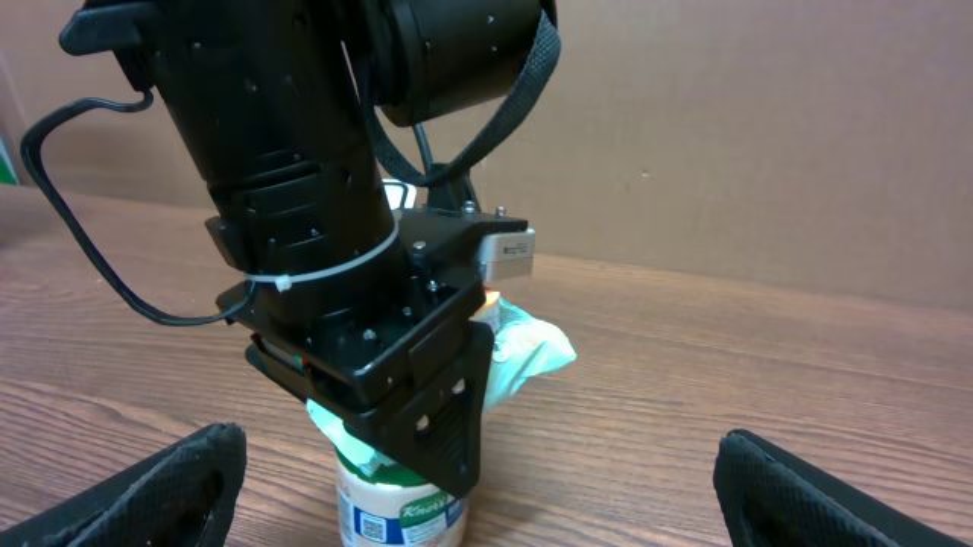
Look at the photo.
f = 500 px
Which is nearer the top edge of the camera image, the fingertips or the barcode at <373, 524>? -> the fingertips
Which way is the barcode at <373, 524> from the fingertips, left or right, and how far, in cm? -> left by 4.6
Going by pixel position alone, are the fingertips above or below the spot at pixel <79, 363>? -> below
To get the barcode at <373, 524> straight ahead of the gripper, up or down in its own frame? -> down
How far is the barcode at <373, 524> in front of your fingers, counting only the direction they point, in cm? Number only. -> 7.2
